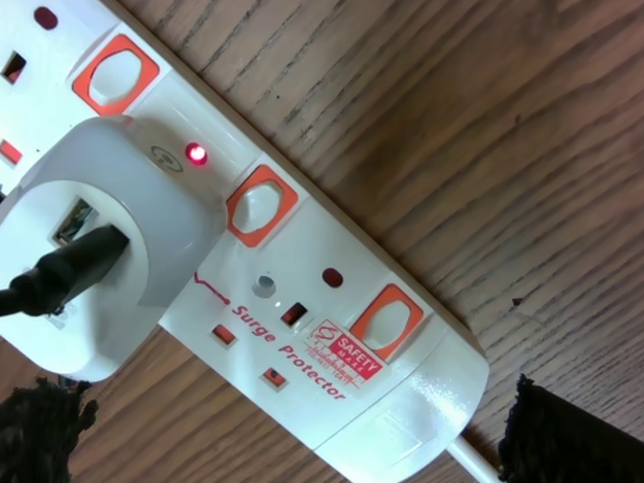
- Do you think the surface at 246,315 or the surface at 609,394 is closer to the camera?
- The surface at 246,315
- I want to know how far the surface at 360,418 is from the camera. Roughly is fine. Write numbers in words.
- Six inches
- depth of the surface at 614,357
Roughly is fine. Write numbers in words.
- Seven inches
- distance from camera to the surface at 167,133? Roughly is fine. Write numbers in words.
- Five inches
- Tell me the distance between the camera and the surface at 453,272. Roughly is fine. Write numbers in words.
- Six inches
